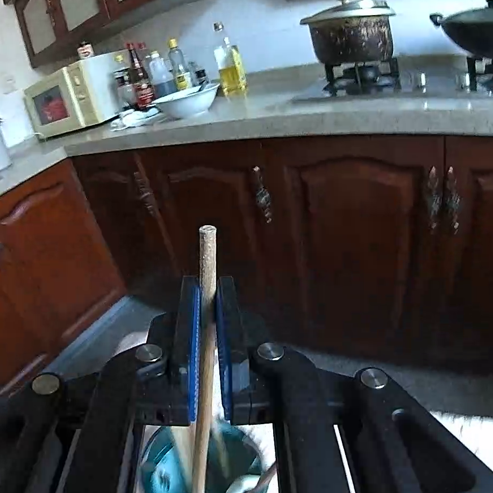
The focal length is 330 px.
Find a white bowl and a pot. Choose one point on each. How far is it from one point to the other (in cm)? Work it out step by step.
White bowl: at (191, 101), depth ≈ 83.8 cm
Pot: at (352, 31), depth ≈ 61.8 cm
Gap in the image plane ≈ 38.6 cm
Depth gap = 83.8 - 61.8 = 22.0 cm
Straight-line distance = √(gap in the image plane² + depth gap²) = √(38.6² + 22.0²) = 44.4 cm
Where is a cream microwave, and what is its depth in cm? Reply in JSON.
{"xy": [78, 97], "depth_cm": 126.7}
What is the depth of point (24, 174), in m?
1.050
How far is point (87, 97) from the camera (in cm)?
124.6
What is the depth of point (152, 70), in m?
1.165
